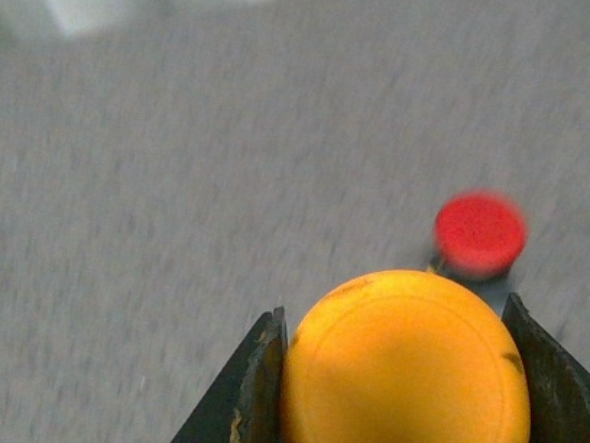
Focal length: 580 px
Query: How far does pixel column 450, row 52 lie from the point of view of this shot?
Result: 42.1cm
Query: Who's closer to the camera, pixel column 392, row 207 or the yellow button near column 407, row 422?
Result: the yellow button near column 407, row 422
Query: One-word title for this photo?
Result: Gripper
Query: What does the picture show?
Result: A gripper's dark fingers are on either side of a rounded orange object, with a blurry red-topped object behind it on a grey surface.
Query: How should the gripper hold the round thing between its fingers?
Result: Gently, by its sides
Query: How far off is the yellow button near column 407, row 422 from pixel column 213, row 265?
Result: 26.2cm
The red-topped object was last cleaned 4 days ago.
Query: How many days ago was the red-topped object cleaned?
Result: It was last cleaned 4 days ago.
